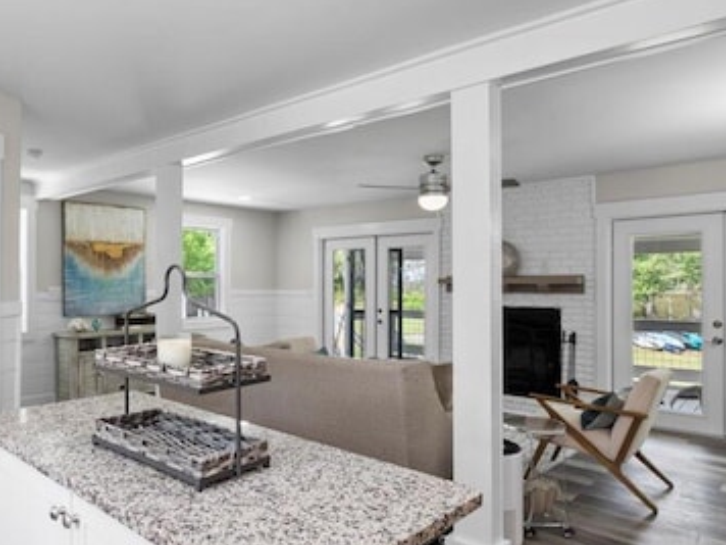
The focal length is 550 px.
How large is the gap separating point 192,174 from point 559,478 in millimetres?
4082

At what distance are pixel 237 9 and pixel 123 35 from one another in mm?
577

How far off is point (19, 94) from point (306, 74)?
167cm

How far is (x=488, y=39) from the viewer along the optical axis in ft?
8.33

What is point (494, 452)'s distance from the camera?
2527mm

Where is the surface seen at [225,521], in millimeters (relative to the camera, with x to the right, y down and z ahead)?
(-268, 476, 1017)

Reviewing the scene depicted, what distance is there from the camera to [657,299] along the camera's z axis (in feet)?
18.1

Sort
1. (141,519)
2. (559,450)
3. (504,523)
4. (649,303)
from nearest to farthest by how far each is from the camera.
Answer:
(141,519)
(504,523)
(559,450)
(649,303)

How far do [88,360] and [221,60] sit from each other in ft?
11.8

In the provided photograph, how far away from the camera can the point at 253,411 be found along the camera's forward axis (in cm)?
333

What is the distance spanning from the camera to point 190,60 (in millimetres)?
2626

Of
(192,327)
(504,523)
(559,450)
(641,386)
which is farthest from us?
(192,327)

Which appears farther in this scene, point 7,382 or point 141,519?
point 7,382

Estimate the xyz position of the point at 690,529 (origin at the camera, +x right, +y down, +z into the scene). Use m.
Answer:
(1.74, 1.40, 3.25)

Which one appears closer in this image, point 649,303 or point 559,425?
point 559,425

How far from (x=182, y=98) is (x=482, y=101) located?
1.72 meters

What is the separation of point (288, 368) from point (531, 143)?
261 cm

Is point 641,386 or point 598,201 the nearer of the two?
point 641,386

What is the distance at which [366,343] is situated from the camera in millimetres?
7215

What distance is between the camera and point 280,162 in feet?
15.9

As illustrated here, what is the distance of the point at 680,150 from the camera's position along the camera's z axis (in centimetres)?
481

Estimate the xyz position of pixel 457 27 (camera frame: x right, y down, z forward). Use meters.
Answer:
(0.38, -1.05, 2.46)

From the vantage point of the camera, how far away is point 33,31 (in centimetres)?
222
